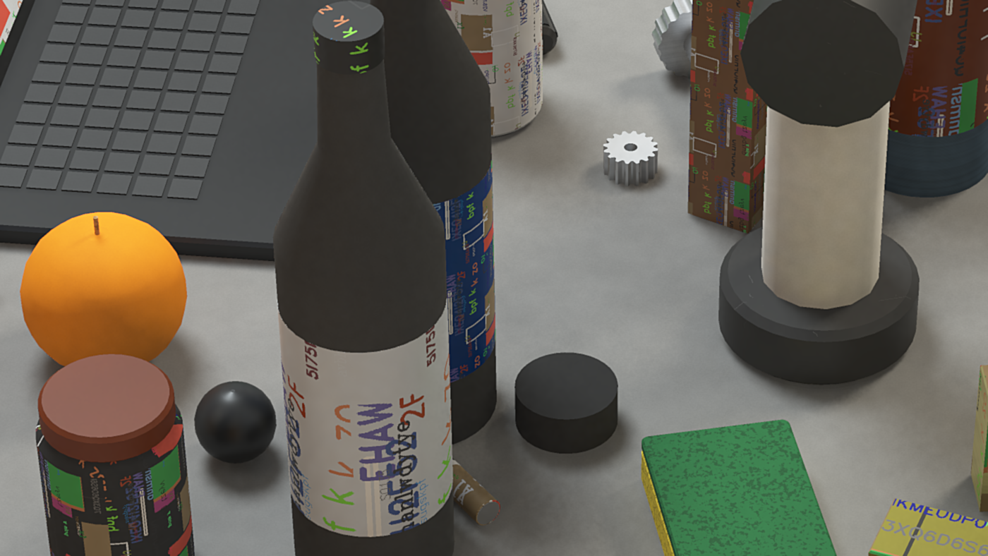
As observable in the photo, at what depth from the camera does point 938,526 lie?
1.664 metres

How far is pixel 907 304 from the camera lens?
5.937 ft

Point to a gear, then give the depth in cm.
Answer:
[630,158], 193.6 cm

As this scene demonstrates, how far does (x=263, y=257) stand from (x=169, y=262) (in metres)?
0.102

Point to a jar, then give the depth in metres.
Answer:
(113,461), 1.636 metres

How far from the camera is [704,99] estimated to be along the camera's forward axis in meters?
1.870

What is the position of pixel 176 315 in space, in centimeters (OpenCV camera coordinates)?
(-15.7, 1.8, 180.4)

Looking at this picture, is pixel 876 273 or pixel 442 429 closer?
pixel 442 429

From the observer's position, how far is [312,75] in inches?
78.93

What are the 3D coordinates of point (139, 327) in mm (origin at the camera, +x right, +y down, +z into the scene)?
(-174, 24, 1786)

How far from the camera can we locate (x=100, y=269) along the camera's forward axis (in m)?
1.780

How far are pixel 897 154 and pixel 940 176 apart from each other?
1.03 inches

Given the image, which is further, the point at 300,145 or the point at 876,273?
the point at 300,145

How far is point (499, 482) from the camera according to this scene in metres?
1.760

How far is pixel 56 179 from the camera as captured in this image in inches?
76.12

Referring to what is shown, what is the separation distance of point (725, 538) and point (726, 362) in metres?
0.160

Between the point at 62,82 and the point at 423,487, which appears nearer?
the point at 423,487

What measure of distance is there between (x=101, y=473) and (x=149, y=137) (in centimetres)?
36.4

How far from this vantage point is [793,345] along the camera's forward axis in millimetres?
1795
